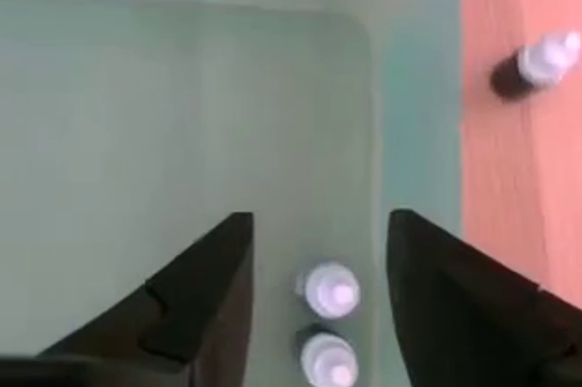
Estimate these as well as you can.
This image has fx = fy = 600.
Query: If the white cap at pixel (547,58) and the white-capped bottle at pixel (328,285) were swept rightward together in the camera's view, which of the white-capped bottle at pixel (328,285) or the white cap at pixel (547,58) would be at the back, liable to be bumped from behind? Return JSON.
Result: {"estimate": "the white-capped bottle"}
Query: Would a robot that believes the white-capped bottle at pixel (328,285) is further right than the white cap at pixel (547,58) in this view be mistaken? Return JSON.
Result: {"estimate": "yes"}
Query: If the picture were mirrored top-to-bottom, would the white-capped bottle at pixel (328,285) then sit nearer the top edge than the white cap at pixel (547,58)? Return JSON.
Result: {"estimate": "yes"}
